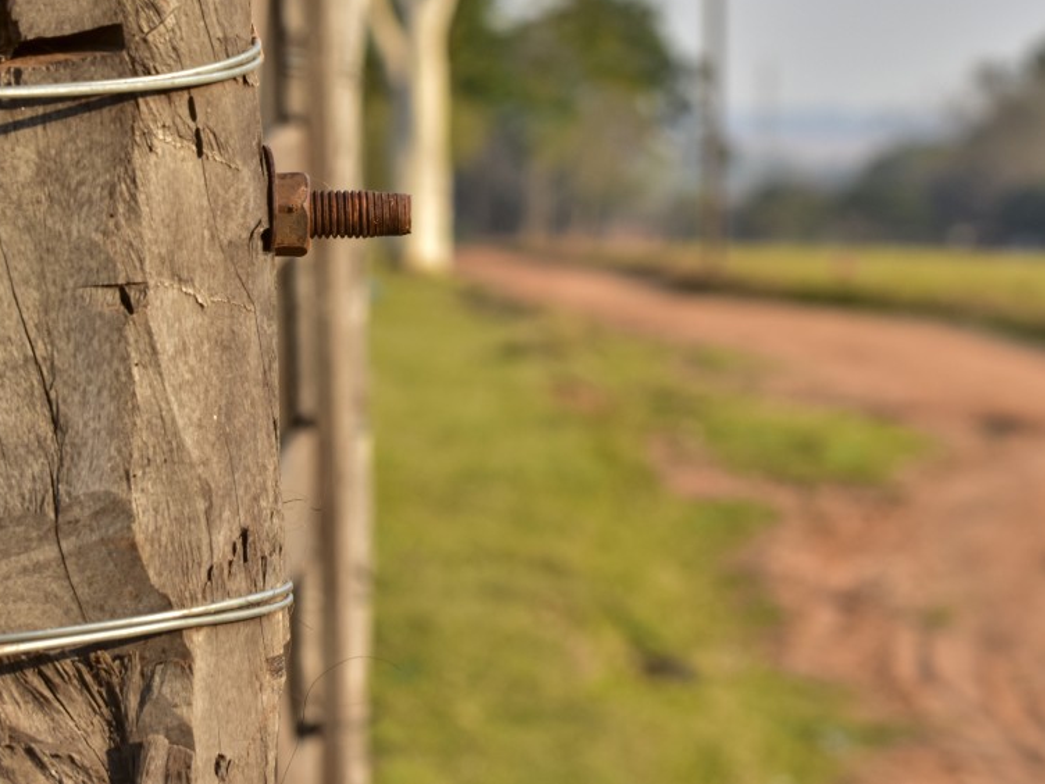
The estimated depth of the rusty bolt located at (x=328, y=213) from the camera is 789 mm.
